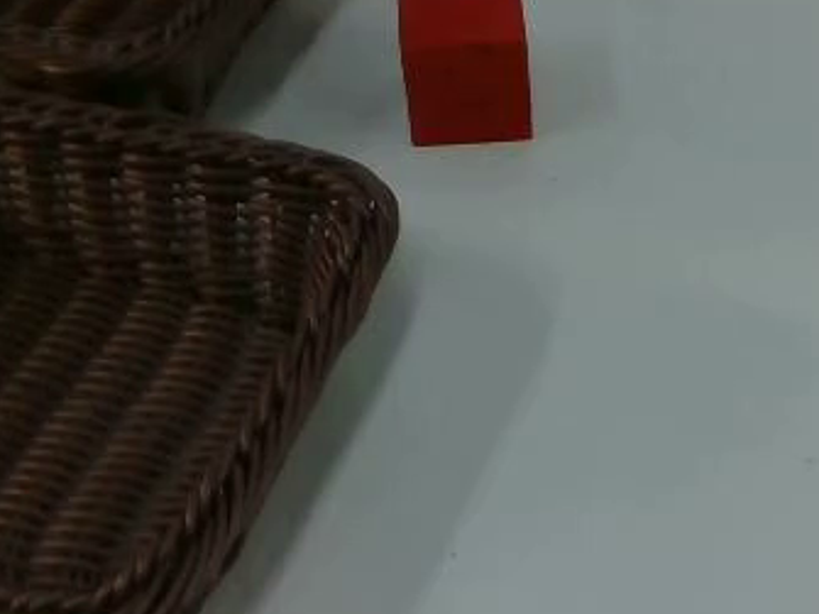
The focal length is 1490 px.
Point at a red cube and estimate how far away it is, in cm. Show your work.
Position in the image: (465, 50)
Edge pixels: (402, 57), (527, 52)
Size in the image = √((527 - 402)² + (57 - 52)²) = 125 px
Real size ≈ 4.7 cm
Distance = focal length · real size / size in the image = 1490 · 4.7 / 125 = 56.0 cm
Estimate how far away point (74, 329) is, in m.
0.514
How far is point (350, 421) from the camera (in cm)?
50.4
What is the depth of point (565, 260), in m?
0.555
